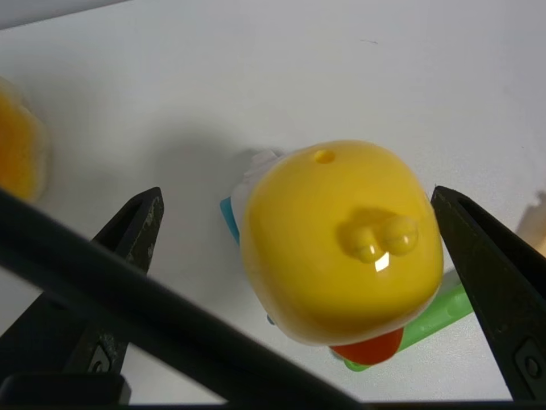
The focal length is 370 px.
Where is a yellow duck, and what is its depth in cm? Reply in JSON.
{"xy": [343, 257], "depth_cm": 7.2}
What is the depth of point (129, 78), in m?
0.198
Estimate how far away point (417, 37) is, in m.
0.206
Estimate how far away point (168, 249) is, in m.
0.191
